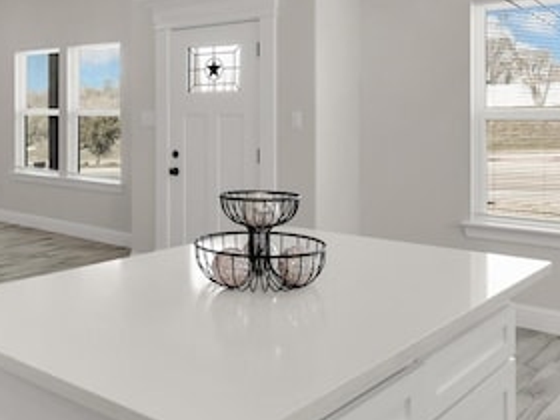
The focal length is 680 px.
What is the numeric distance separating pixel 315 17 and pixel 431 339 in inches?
129

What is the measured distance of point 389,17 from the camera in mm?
4643

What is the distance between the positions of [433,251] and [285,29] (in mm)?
2670

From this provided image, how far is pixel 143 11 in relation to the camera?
5182 mm

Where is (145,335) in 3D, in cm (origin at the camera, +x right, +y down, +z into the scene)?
(-26, 23, 130)

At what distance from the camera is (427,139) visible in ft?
15.2

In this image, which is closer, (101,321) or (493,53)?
(101,321)

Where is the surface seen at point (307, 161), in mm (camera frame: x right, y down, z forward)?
(162, -328, 4492)

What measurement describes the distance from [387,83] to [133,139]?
207 cm

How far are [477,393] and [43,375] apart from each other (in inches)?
42.3

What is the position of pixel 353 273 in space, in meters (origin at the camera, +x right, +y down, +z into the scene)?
(0.18, 0.16, 1.86)

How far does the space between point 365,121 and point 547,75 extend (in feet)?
3.79

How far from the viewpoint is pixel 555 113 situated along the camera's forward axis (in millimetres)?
4320

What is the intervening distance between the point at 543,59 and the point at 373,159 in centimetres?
122

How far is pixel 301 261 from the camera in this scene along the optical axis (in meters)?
1.64

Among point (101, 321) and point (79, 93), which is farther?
point (79, 93)

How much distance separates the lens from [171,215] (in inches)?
205

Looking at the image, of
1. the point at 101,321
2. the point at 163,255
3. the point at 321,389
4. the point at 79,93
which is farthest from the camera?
the point at 79,93

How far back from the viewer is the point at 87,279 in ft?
5.58

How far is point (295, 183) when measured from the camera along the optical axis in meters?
4.56

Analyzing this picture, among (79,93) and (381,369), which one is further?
(79,93)

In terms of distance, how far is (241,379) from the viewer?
112 cm

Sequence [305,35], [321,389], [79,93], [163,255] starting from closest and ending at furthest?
1. [321,389]
2. [163,255]
3. [305,35]
4. [79,93]
